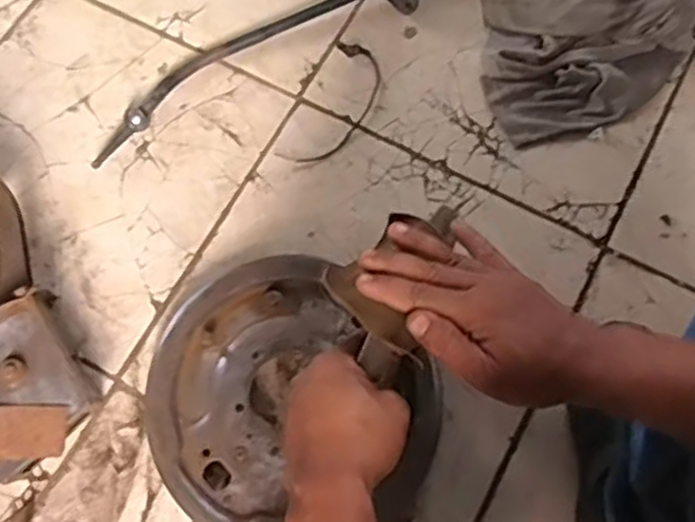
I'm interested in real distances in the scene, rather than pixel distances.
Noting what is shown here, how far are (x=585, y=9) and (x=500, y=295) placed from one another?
0.563m

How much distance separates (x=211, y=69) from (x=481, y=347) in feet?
1.976

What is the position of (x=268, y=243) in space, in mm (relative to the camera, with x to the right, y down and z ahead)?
(-94, -21, 846)

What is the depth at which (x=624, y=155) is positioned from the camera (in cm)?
87.2

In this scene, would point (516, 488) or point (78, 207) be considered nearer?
point (516, 488)

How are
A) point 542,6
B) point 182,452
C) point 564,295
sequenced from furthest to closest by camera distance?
point 542,6 → point 564,295 → point 182,452

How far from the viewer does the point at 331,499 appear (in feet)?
1.347

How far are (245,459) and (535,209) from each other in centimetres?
42.8

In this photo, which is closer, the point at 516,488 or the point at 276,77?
the point at 516,488

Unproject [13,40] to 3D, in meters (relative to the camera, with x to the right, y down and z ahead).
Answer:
(-0.442, -0.292, 0.926)

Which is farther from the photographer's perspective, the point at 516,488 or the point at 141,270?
the point at 141,270

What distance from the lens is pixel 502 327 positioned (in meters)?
0.453

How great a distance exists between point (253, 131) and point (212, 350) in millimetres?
280

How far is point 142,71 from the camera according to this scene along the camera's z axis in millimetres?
919

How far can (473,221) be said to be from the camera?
33.77 inches

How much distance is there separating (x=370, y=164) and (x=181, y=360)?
31.9 centimetres

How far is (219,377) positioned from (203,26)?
0.462m

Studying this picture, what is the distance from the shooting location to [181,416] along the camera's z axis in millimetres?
756

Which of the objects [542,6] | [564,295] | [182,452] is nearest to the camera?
[182,452]

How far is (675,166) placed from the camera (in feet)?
2.856

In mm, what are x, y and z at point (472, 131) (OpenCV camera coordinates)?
(150, -158, 889)

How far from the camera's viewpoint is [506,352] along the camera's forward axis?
0.448 meters

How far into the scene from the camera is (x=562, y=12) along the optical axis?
0.903m
